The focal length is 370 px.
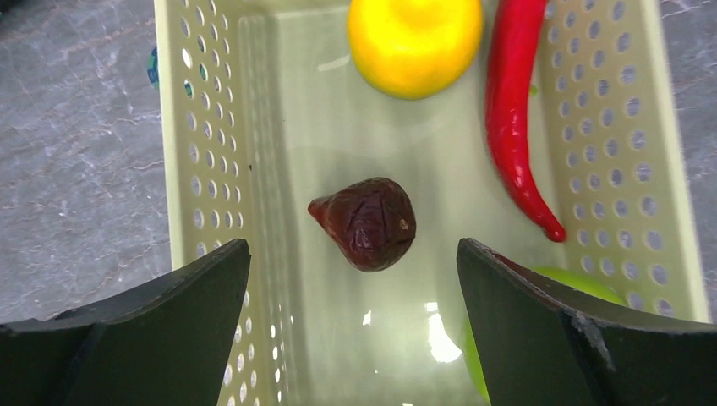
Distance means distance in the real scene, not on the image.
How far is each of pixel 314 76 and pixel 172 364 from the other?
19.0 centimetres

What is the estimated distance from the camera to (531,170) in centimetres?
22.8

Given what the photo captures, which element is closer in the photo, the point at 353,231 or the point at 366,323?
the point at 353,231

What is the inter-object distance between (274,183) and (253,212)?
22mm

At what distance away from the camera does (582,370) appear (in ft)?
0.222

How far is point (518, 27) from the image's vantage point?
0.668 feet

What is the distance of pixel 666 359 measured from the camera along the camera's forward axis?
5.0 cm

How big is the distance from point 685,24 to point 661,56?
136 mm

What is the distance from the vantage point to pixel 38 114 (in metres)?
0.238

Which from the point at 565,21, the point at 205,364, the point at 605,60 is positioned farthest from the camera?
the point at 565,21

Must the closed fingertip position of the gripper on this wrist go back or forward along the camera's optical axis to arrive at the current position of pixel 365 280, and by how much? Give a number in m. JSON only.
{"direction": "forward", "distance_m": 0.076}

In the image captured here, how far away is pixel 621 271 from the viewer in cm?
17.8

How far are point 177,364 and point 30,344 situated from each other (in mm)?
45

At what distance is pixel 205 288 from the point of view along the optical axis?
0.348 ft

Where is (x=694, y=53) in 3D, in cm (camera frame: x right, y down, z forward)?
(21.8, -9.7, 23.4)

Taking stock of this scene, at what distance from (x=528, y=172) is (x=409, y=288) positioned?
98 mm

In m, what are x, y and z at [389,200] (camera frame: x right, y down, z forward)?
(0.017, -0.002, 0.188)

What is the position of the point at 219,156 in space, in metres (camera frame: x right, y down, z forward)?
(-0.072, -0.025, 0.191)

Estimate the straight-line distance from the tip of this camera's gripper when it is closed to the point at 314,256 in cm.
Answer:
8.3

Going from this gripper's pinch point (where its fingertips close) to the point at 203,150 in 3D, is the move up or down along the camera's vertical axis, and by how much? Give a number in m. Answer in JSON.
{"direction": "up", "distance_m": 0.043}

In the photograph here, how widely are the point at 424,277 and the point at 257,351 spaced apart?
0.108 metres

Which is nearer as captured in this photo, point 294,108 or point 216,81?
point 216,81

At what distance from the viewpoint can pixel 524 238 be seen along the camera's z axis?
225mm

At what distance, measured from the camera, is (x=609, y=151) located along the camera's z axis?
178mm

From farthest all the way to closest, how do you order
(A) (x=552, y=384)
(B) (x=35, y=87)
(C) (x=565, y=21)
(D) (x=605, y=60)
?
(B) (x=35, y=87), (C) (x=565, y=21), (D) (x=605, y=60), (A) (x=552, y=384)

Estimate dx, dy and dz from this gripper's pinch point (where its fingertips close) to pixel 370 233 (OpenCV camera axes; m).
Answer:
(0.009, -0.002, 0.032)

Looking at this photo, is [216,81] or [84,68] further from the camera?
[84,68]
